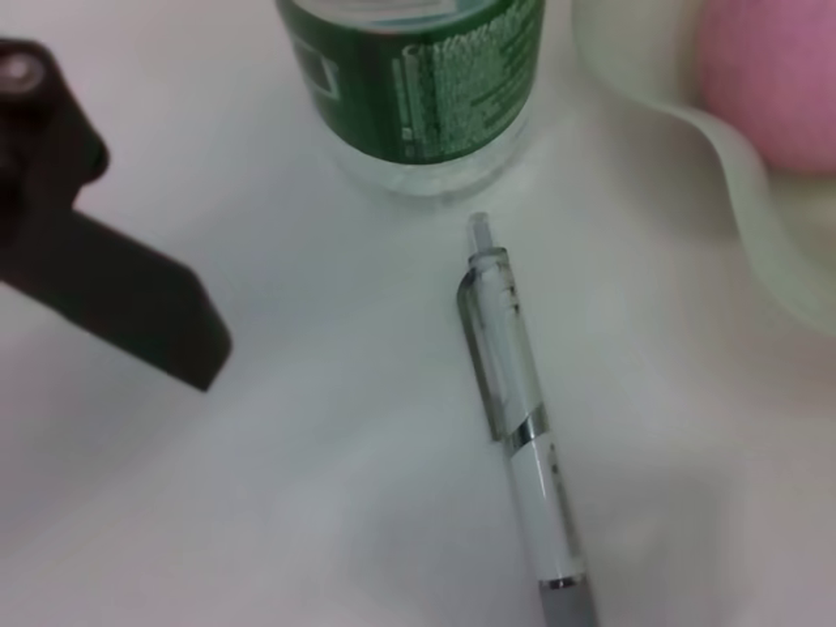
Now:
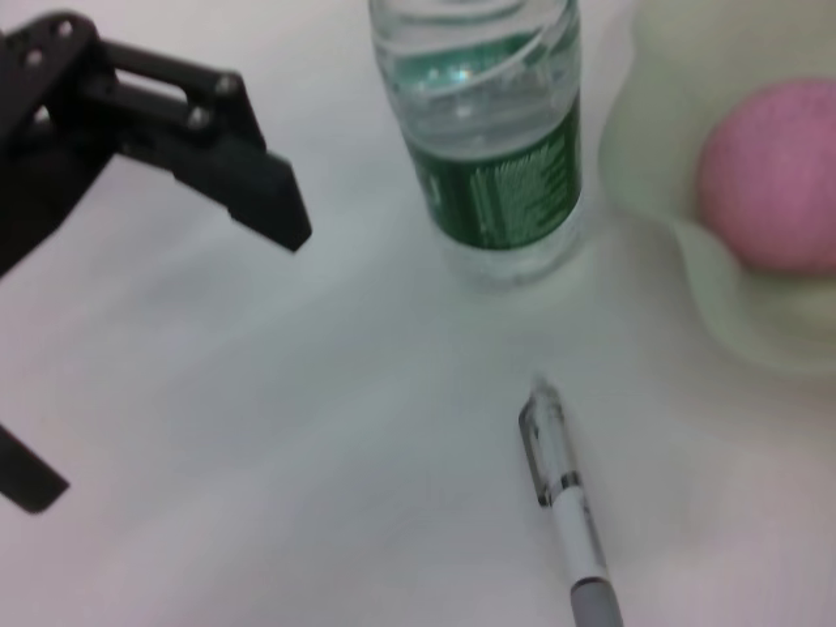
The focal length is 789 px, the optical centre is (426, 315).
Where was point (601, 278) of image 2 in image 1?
[559, 189]
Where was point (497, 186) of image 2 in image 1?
[434, 72]
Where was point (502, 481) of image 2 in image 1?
[448, 482]
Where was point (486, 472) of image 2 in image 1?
[426, 471]
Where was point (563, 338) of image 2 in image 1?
[514, 277]
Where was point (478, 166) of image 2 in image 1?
[407, 43]
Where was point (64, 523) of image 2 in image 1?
out of view
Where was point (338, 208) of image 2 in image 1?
[175, 94]
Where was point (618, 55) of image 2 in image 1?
out of view
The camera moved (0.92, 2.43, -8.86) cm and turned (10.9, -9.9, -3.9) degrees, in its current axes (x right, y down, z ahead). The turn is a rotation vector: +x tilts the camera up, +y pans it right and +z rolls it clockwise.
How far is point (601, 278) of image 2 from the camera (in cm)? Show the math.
In image 1: (559, 189)
Lens distortion: small
With the camera's turn undone = (559, 189) rotated by (-10.9, 9.9, 3.9) degrees = (706, 353)
Parallax in x = 706 - 601 = 105 px
Pixels from centre = 706 - 426 = 280 px
Depth = (focal length · move right - pixels from centre · move ahead) / parallax = (789 · 0.92 - 280 · (-8.86)) / 105 = (725.88 - (-2480.8)) / 105 = 3206.68 / 105 = 30.5 cm
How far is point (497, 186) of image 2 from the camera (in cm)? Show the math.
In image 1: (434, 72)
Lens distortion: small
With the camera's turn undone = (434, 72) rotated by (-10.9, 9.9, 3.9) degrees = (581, 232)
Parallax in x = 581 - 497 = 84 px
Pixels from centre = 581 - 426 = 155 px
Depth = (focal length · move right - pixels from centre · move ahead) / parallax = (789 · 0.92 - 155 · (-8.86)) / 84 = (725.88 - (-1373.3)) / 84 = 2099.18 / 84 = 25.0 cm
